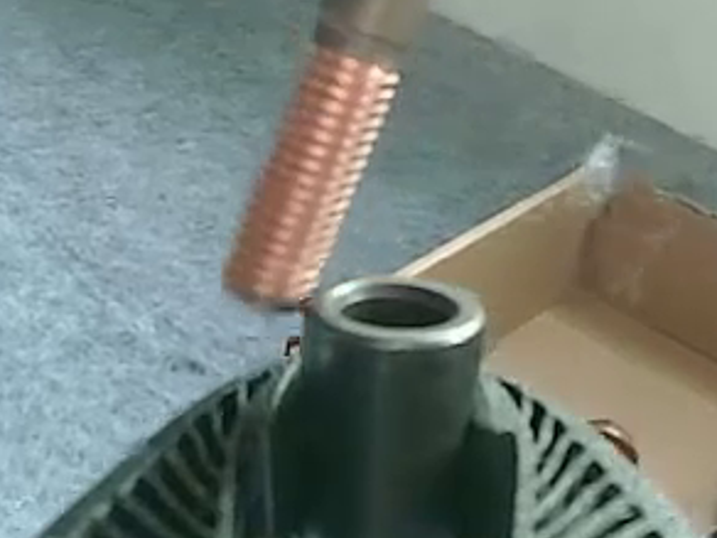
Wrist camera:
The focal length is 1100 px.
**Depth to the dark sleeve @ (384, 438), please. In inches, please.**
Roughly 4.5 in

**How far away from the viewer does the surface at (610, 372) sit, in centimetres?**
Roughly 36.7 cm

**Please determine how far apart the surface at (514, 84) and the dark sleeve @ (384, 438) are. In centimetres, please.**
Roughly 46.9 cm

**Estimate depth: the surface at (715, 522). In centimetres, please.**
Roughly 31.7 cm

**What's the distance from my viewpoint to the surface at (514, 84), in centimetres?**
Roughly 56.3 cm

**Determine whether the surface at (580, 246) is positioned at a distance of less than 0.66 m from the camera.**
Yes

